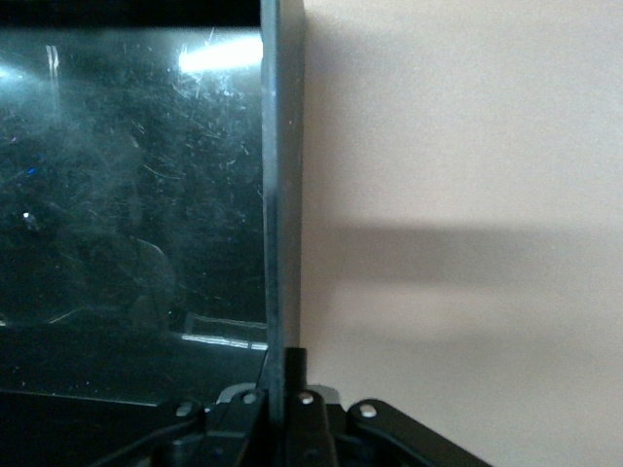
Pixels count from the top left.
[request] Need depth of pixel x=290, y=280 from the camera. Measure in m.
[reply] 0.136
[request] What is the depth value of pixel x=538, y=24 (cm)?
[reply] 17.1
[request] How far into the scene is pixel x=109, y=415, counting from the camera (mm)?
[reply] 223
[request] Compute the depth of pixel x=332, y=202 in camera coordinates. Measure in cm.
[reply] 19.5
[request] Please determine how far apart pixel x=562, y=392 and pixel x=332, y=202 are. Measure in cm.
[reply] 16.1
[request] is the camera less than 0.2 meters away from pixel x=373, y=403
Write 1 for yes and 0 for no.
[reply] 1
